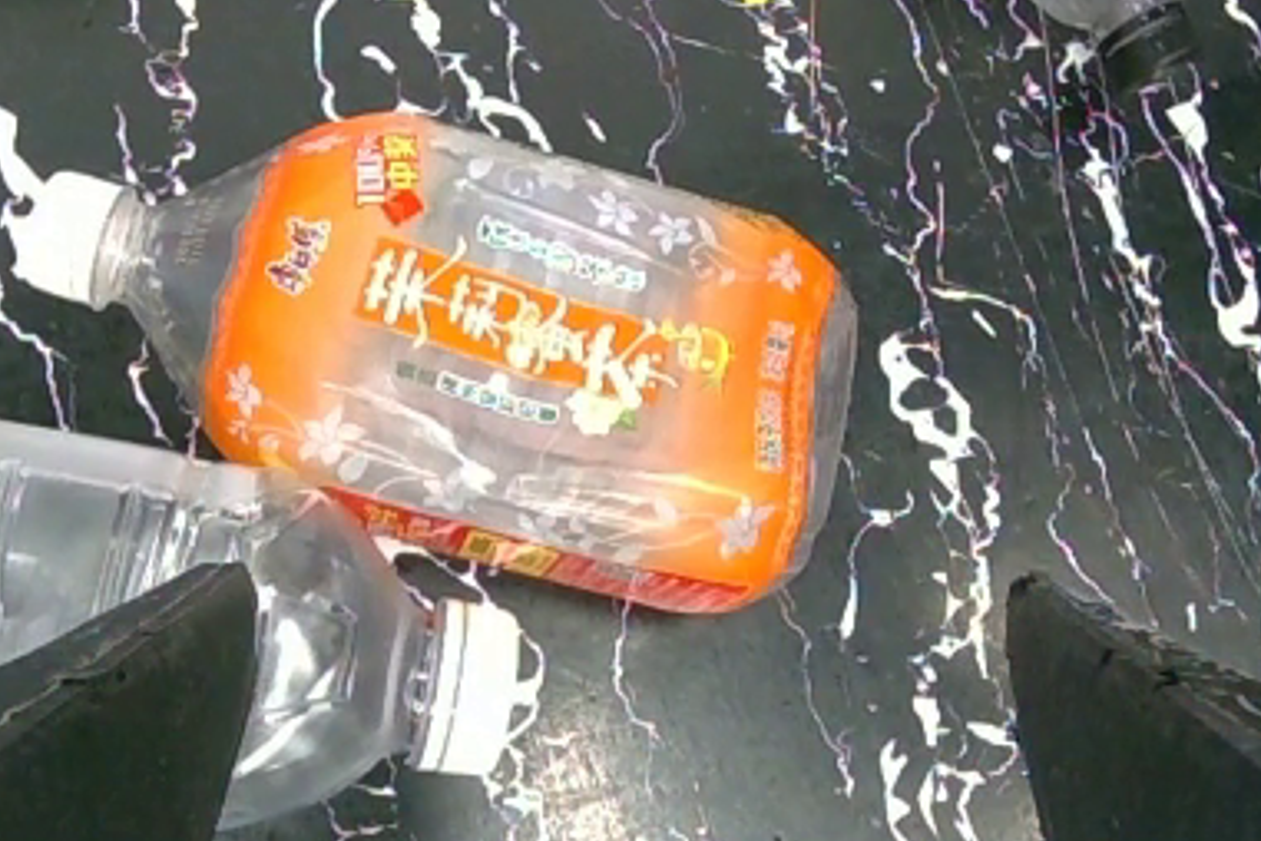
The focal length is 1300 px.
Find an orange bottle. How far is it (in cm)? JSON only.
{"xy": [564, 372], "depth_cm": 30.0}
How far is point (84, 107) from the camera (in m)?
0.367
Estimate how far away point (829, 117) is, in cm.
42.8
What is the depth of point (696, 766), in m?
0.358
